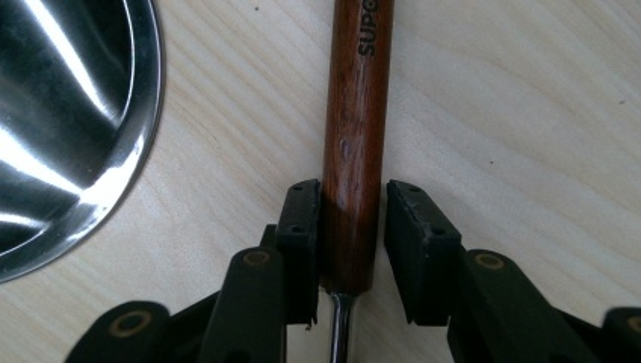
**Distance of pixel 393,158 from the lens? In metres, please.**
approximately 0.113 m

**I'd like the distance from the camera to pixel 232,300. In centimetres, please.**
approximately 5.6 cm

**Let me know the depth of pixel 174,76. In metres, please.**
approximately 0.112 m

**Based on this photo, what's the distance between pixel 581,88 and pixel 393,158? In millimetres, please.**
approximately 69 mm

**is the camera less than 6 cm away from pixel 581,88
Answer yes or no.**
no

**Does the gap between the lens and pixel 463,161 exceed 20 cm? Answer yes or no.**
no

